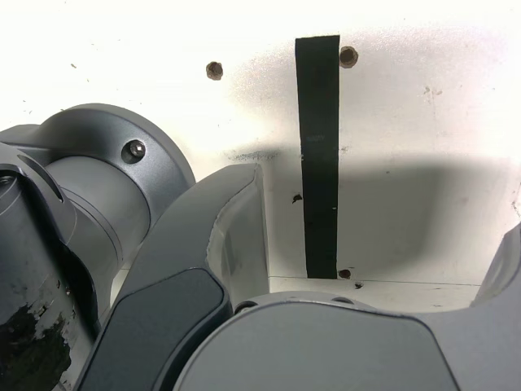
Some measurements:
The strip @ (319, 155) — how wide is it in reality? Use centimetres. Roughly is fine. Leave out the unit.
2
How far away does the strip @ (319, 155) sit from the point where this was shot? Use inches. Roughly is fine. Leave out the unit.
7
